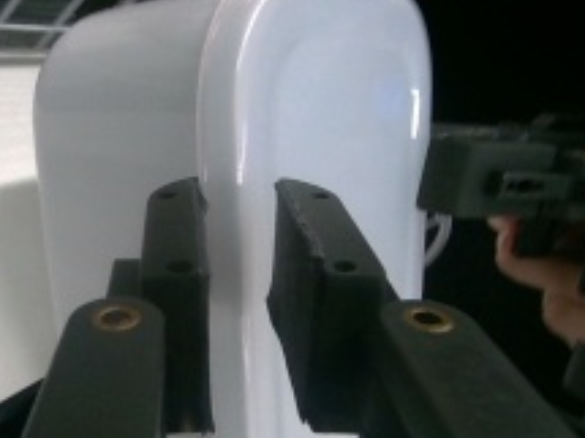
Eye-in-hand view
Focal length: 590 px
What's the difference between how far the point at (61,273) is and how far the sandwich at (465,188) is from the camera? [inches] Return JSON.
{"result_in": null}

